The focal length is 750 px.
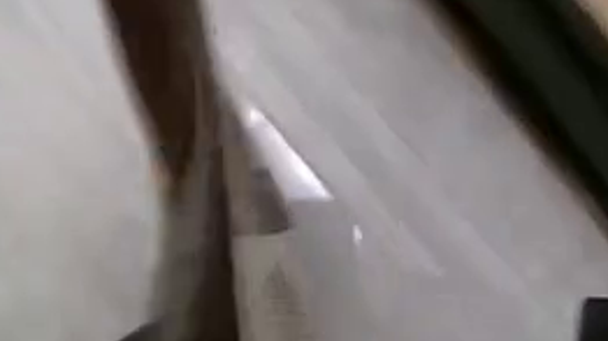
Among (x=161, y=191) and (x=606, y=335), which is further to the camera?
(x=161, y=191)

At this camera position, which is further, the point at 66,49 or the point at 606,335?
the point at 66,49

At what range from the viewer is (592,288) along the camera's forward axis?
0.172 meters

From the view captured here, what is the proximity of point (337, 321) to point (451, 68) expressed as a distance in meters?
0.065

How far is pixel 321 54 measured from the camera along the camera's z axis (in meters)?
0.177

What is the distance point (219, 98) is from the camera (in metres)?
0.171

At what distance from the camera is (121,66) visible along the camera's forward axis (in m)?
0.176

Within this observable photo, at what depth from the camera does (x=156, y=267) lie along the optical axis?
6.72 inches

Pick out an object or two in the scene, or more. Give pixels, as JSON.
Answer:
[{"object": "orange-brown packet", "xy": [191, 242]}]

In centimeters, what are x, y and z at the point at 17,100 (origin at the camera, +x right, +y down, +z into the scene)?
(-6.5, -1.6, 17.5)

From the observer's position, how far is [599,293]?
172mm

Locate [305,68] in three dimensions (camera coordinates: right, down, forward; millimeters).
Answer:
(1, -24, 177)

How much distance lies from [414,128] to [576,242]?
1.83 inches

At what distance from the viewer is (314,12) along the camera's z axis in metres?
0.179

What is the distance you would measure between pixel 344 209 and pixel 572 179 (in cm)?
5.5

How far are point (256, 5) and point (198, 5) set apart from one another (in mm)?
13

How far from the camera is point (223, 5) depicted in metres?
0.178
